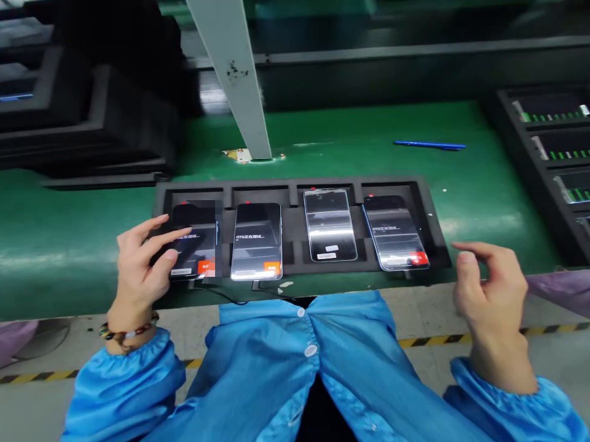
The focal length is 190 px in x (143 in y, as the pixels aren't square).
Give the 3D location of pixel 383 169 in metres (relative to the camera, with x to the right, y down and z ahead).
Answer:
(0.176, -0.139, 0.388)

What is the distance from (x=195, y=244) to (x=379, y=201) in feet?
1.162

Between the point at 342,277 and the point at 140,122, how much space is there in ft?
1.508

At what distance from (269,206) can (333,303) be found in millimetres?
319

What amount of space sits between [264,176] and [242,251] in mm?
197

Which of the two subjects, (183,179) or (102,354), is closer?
(102,354)

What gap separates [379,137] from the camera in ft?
1.342

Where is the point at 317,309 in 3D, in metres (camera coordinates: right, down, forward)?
(0.046, 0.245, 0.402)

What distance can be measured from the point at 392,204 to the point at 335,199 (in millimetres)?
107

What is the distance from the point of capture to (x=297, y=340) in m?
0.294

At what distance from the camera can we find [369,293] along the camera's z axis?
509 millimetres

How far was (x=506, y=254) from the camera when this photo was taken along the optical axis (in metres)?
0.247

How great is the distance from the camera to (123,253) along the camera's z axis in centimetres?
25.8

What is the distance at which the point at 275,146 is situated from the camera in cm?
39.5

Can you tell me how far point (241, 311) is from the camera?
45.6cm

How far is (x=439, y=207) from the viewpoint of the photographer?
1.244 feet

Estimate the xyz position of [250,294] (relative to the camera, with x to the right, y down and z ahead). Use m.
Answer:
(-0.078, 0.166, 0.327)

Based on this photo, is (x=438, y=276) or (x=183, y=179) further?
(x=183, y=179)

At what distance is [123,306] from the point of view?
24.8 cm

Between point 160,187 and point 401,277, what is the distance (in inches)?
18.33
